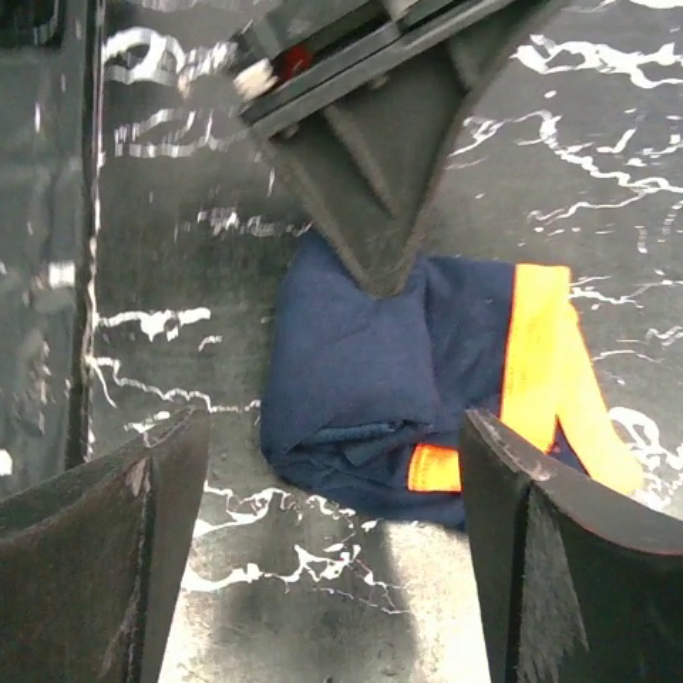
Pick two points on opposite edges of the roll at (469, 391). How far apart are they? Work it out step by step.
Real size ~ 12.7 cm
Edge pixels: (271, 364), (605, 411)
Apparent size = sqrt((605 - 271)**2 + (411 - 364)**2) = 337 px
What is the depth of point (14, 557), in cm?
6.5
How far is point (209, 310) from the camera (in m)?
0.244
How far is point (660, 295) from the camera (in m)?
0.263
